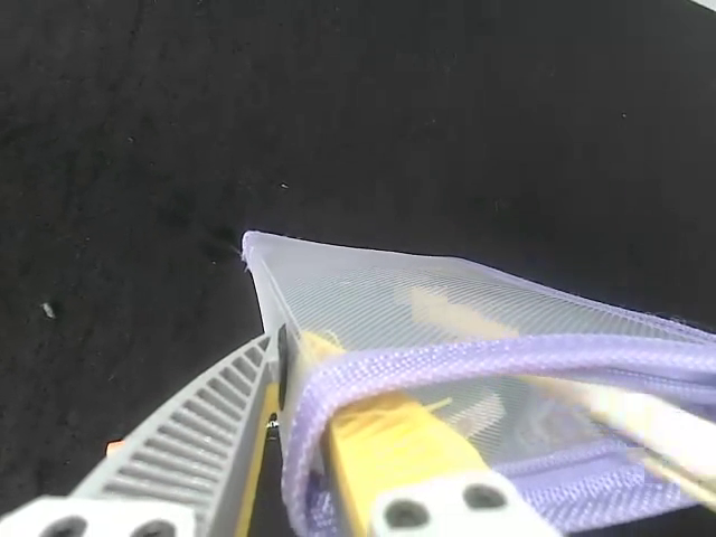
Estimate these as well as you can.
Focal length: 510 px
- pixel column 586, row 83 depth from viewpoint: 13.1 in
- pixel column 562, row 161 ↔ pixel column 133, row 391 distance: 11.4 in
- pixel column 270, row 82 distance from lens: 11.5 in
